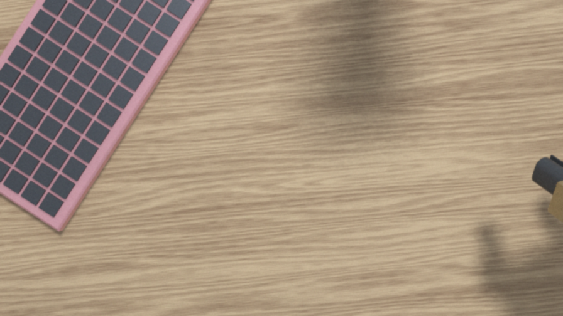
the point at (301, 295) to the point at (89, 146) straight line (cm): 23
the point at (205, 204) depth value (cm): 54
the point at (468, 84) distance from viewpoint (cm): 54
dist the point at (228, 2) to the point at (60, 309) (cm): 32
